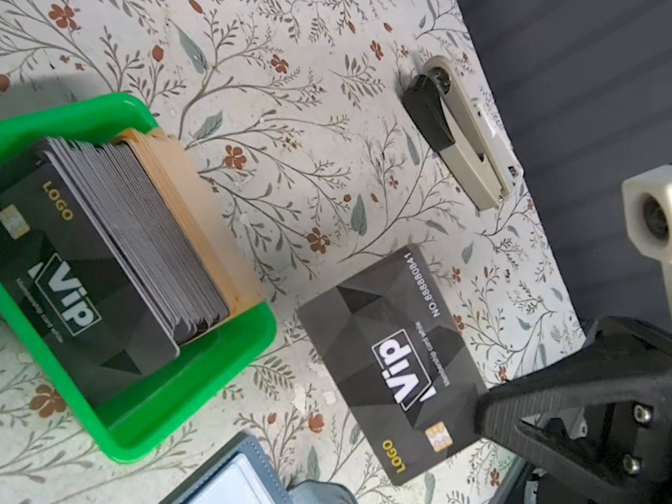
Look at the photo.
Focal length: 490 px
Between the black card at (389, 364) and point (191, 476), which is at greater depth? point (191, 476)
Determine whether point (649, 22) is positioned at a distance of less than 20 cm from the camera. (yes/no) no
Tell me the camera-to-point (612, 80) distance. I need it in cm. roughly 56 cm
